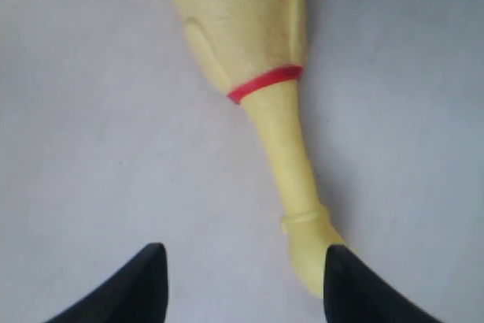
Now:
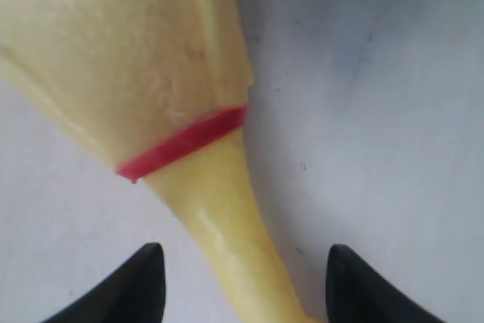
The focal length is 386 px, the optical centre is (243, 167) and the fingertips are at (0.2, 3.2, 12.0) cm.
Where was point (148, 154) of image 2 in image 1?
[249, 81]
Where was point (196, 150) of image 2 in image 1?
[275, 83]
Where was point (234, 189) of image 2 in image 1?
[290, 110]
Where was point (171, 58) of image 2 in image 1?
[272, 34]
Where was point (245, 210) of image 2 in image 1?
[293, 124]
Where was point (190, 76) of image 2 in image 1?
[280, 45]
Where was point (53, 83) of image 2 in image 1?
[214, 39]
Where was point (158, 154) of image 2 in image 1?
[255, 81]
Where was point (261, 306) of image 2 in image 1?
[294, 178]
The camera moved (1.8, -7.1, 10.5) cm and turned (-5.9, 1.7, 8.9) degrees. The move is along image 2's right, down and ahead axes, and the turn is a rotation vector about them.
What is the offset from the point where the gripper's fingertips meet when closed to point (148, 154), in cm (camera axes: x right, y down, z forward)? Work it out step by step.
Same point in image 1: (249, 81)
Lens distortion: small
With the camera's turn undone = (249, 81) rotated by (5.9, -1.7, -8.9) degrees = (221, 39)
Parallax in y = 39 − 154 = -115 px
Pixels from centre = 39 − 167 = -128 px
Depth = (focal length × move down − pixels from centre × move ahead) ÷ parallax = (386 × (-7.1) − (-128) × 10.5) ÷ (-115) = (-2740.6 − (-1344)) ÷ (-115) = -1396.6 ÷ (-115) = 12.1 cm
Right of the camera = (x − centre x) × depth ÷ focal length = (148 − 243) × 12.1 ÷ 386 = -3.0 cm
Down from the camera = (y − centre y) × depth ÷ focal length = (154 − 167) × 12.1 ÷ 386 = -0.4 cm
From the fingertips = (right, down, depth) − fingertips = (-3.0, -0.4, 12.1) − (0.2, 3.2, 12.0) = (-3.2, -3.6, 0.1) cm
Between the fingers? no
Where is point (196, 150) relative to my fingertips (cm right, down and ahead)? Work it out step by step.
Same point in image 1: (275, 83)
Lens distortion: small
With the camera's turn undone = (275, 83) rotated by (5.9, -1.7, -8.9) degrees = (247, 37)
Parallax in y = 37 − 150 = -113 px
Pixels from centre = 37 − 167 = -130 px
Depth = (focal length × move down − pixels from centre × move ahead) ÷ parallax = (386 × (-7.1) − (-130) × 10.5) ÷ (-113) = (-2740.6 − (-1365)) ÷ (-113) = -1375.6 ÷ (-113) = 12.2 cm
Right of the camera = (x − centre x) × depth ÷ focal length = (196 − 243) × 12.2 ÷ 386 = -1.5 cm
Down from the camera = (y − centre y) × depth ÷ focal length = (150 − 167) × 12.2 ÷ 386 = -0.5 cm
From the fingertips = (right, down, depth) − fingertips = (-1.5, -0.5, 12.2) − (0.2, 3.2, 12.0) = (-1.7, -3.7, 0.2) cm
Between the fingers? no
